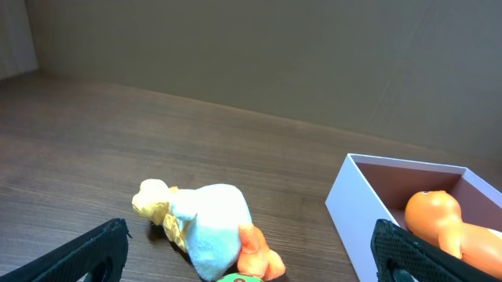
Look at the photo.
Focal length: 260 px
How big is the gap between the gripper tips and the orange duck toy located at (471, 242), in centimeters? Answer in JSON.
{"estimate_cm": 32.0}
